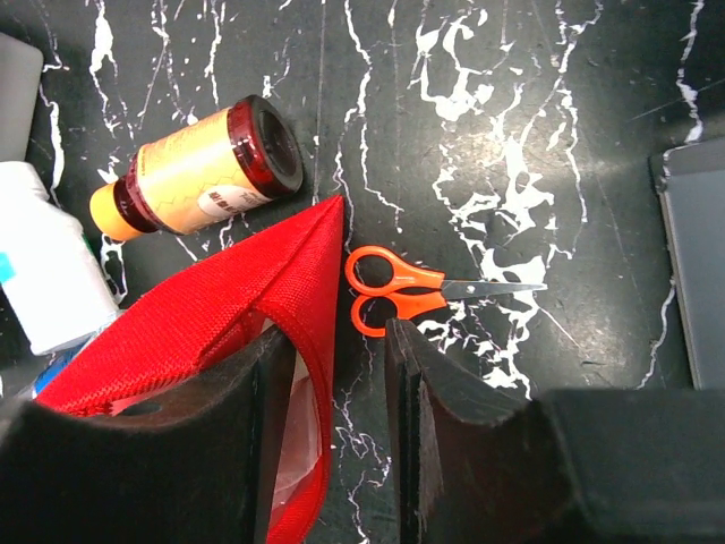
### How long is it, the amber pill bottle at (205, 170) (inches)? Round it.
My estimate is 4 in.

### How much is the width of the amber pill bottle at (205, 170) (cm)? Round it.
Close to 4 cm.

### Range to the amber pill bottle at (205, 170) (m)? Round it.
Around 0.18 m.

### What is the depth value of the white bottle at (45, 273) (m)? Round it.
0.22 m.

